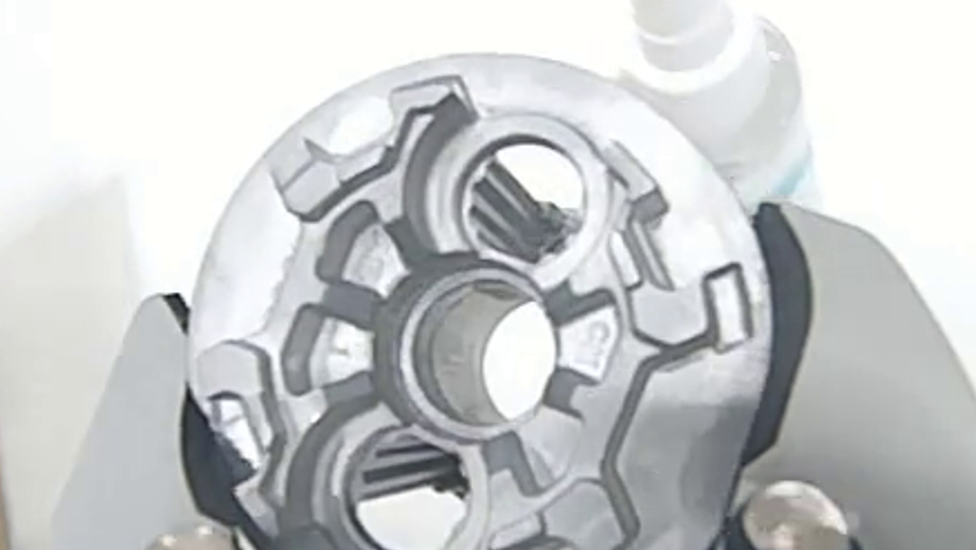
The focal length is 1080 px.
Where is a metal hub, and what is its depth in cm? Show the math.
Pixel: (447, 497)
Endpoints: (199, 273), (746, 431)
Size in the image = sqrt((746 - 199)**2 + (431 - 273)**2) = 569 px
Real size ~ 5.4 cm
Depth = focal length * real size / size in the image = 1080 * 5.4 / 569 = 10.2 cm
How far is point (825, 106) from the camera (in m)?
0.301
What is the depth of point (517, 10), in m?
0.346
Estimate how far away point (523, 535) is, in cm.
9.5
